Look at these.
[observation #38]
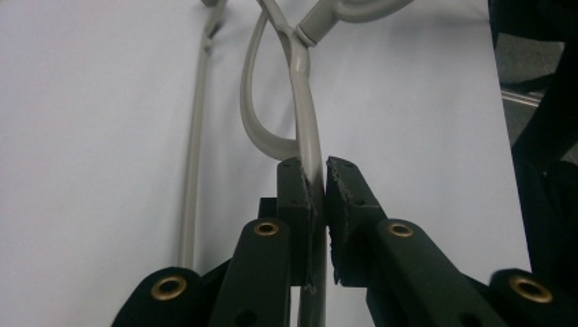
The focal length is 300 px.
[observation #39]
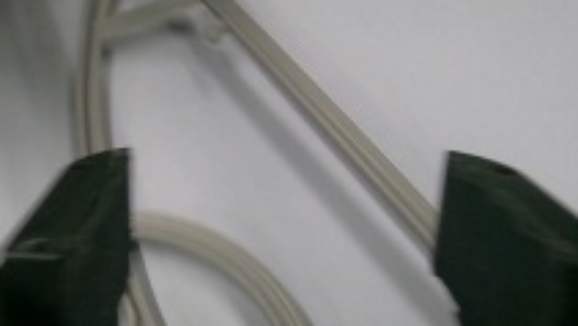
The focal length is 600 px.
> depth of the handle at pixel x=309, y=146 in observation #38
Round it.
10 centimetres.
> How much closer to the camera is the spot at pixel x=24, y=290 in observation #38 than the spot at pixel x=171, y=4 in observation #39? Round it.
13 centimetres.
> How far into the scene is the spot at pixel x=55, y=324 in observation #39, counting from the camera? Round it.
7 centimetres.
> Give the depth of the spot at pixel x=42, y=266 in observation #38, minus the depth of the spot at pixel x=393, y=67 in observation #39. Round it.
-10 centimetres.
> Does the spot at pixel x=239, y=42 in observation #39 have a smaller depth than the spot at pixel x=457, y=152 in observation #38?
No.
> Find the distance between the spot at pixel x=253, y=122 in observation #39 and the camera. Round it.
25 centimetres.
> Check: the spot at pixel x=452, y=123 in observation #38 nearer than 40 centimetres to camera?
Yes.
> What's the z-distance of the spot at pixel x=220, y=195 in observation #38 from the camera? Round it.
20 centimetres.
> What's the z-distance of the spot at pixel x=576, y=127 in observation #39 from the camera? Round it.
25 centimetres.
